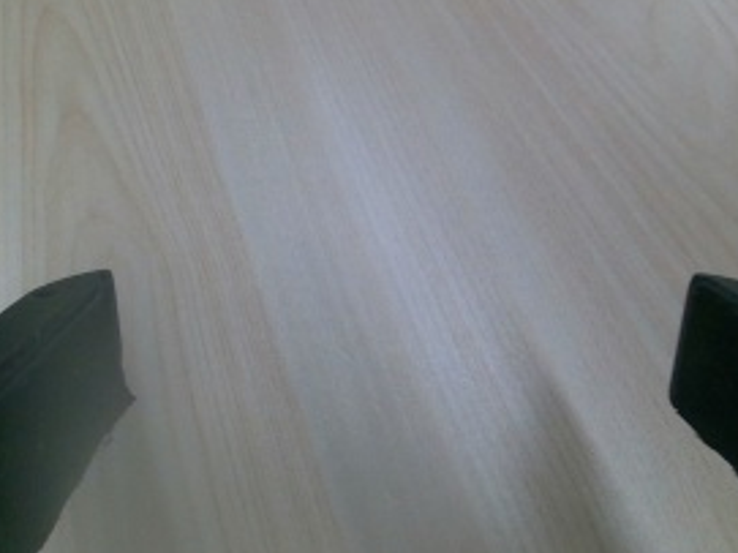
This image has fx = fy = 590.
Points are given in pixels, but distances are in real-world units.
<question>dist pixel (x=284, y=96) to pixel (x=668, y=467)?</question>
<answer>It's about 13.3 cm.</answer>
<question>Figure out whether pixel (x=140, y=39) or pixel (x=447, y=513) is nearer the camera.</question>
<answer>pixel (x=447, y=513)</answer>
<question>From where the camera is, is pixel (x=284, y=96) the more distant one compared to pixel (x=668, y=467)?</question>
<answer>Yes.</answer>
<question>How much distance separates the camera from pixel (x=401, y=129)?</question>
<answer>About 16.3 cm.</answer>
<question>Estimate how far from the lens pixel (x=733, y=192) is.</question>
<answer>About 15.3 cm.</answer>
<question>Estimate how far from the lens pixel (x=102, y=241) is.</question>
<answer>I'd say 15.2 cm.</answer>
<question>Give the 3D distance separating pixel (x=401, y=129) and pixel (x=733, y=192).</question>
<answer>8.6 cm</answer>
